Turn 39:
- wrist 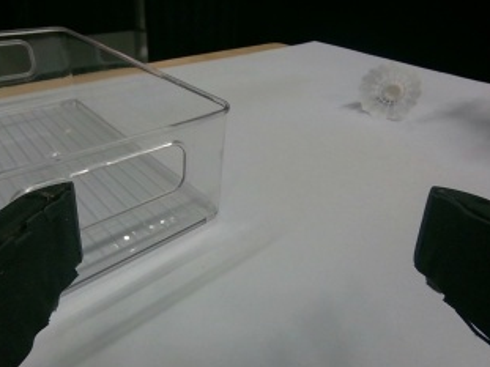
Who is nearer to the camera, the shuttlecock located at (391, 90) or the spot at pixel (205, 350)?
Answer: The spot at pixel (205, 350).
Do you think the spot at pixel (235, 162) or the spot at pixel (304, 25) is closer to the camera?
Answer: The spot at pixel (235, 162).
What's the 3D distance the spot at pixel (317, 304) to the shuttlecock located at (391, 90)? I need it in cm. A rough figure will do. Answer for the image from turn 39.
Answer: 31 cm.
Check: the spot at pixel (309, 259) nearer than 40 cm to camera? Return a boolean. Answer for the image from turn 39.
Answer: True
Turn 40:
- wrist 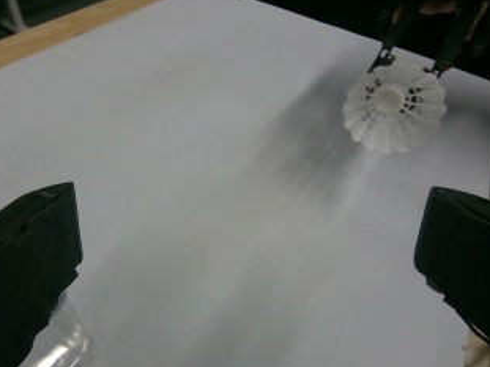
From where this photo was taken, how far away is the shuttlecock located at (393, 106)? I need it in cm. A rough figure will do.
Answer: 28 cm.
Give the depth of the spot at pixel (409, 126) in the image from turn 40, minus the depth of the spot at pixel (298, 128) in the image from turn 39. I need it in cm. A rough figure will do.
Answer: -9 cm.
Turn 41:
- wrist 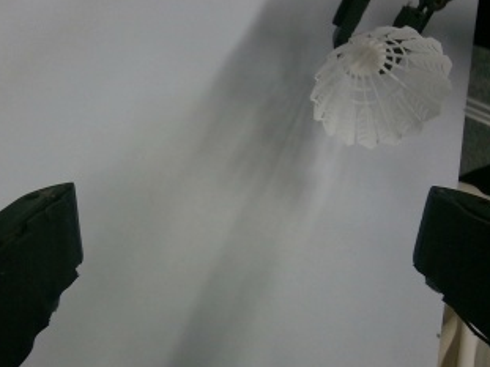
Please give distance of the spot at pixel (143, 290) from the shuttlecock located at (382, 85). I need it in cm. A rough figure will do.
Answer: 19 cm.
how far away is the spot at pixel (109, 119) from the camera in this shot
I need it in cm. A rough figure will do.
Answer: 25 cm.
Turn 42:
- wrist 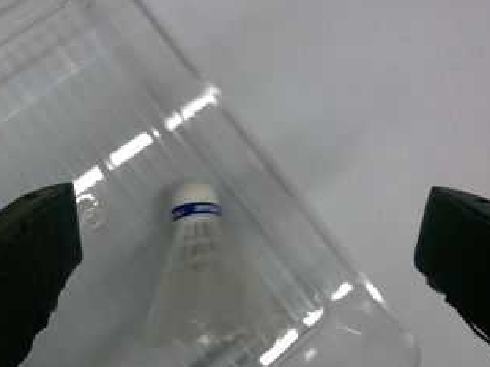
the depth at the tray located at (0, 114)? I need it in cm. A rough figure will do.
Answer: 19 cm.
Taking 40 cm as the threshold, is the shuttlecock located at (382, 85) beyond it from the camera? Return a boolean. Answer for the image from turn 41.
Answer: False
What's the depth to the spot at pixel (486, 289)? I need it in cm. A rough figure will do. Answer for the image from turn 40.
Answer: 7 cm.
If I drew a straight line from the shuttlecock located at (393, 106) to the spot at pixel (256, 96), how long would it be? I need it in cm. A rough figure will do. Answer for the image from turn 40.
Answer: 16 cm.
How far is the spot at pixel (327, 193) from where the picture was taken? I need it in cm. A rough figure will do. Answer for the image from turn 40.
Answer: 31 cm.
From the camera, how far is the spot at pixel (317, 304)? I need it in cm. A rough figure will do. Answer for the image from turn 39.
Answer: 18 cm.
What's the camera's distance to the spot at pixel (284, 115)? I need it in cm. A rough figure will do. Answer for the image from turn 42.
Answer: 21 cm.
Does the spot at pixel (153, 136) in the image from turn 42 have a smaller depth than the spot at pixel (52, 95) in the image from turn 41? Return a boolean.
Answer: True
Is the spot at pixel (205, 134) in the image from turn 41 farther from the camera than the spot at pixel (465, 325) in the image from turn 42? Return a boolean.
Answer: True
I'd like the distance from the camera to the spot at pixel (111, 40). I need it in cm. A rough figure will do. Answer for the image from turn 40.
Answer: 44 cm.
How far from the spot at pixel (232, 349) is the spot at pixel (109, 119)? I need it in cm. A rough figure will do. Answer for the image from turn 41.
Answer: 18 cm.
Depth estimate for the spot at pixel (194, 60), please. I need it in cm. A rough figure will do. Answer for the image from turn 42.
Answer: 21 cm.
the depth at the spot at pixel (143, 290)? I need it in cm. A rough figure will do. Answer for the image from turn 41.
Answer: 20 cm.
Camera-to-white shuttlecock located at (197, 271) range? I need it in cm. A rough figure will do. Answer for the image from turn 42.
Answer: 19 cm.
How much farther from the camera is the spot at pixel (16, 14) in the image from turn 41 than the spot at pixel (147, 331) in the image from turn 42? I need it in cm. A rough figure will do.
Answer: 11 cm.
